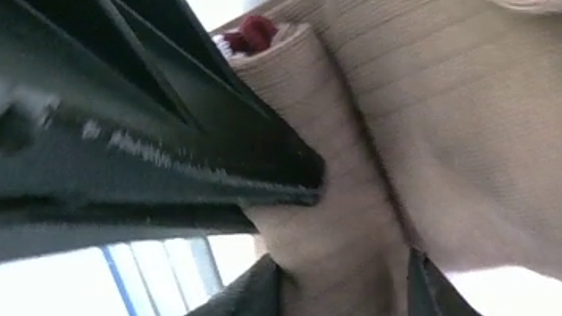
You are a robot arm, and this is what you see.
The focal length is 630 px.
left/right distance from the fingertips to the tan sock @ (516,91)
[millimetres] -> Right by 32 mm.
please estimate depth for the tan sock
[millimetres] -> 112 mm.
